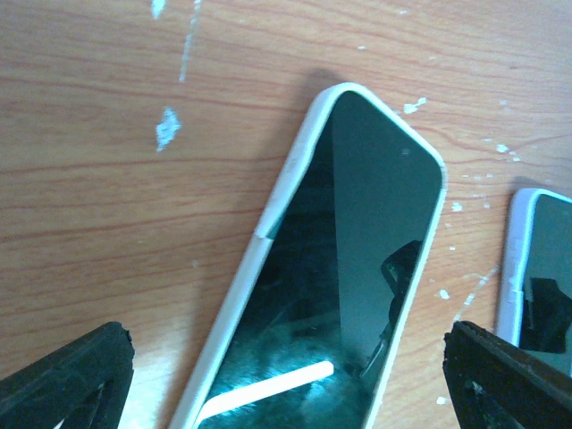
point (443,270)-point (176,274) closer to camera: Point (176,274).
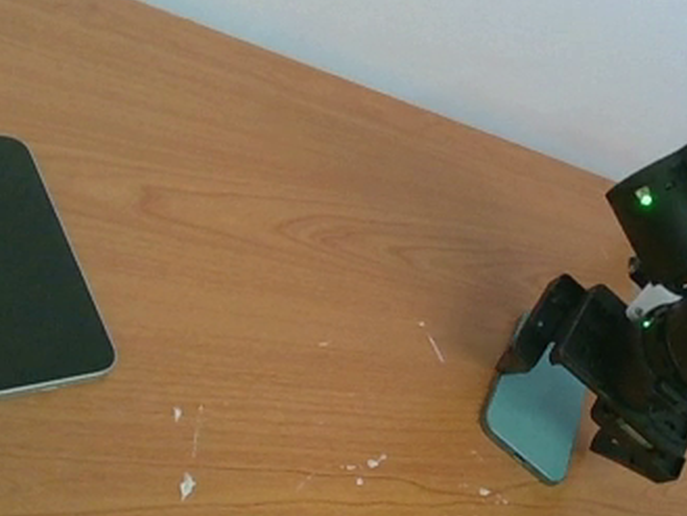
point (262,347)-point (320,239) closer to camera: Point (262,347).
